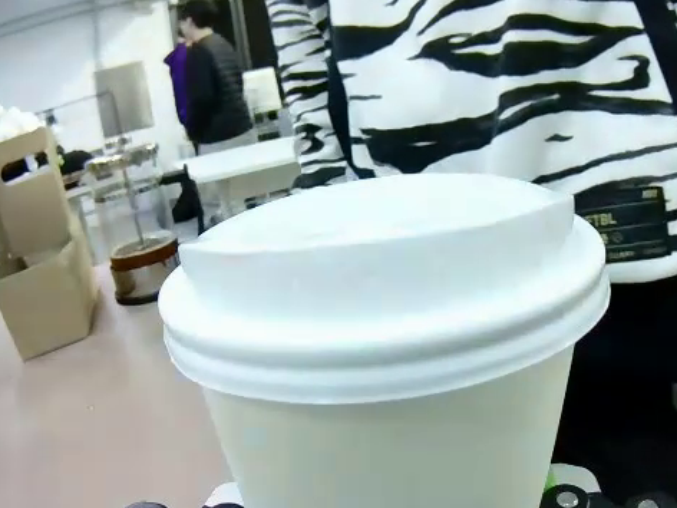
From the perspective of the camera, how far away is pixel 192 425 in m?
0.336

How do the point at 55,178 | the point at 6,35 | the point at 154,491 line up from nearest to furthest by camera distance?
the point at 154,491 → the point at 55,178 → the point at 6,35

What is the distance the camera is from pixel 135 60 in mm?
5697

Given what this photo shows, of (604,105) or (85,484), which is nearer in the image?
(604,105)

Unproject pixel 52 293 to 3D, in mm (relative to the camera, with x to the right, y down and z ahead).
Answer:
(-293, 34, 479)

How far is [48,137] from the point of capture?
0.530 meters

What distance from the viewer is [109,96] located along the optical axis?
563.0 cm

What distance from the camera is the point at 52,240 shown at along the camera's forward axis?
55.5cm

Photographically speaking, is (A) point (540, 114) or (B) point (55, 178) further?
(B) point (55, 178)

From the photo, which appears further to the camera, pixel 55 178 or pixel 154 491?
pixel 55 178

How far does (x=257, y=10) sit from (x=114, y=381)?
664.2 cm

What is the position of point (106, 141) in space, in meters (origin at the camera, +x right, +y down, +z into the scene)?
(-2.747, -1.367, 5.708)

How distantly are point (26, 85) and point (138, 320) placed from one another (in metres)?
6.069

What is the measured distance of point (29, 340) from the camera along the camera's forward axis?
1.571 ft

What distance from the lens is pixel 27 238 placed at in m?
0.538

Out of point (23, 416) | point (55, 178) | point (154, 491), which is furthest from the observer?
point (55, 178)

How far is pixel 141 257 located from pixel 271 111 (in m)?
4.623

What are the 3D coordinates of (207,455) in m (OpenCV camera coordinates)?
(-0.084, 0.123, 0.302)

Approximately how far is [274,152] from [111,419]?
1422 mm

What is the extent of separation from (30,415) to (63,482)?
0.383 ft

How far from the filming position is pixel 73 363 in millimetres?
454

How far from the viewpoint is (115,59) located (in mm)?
5578

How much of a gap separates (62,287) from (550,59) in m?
0.476
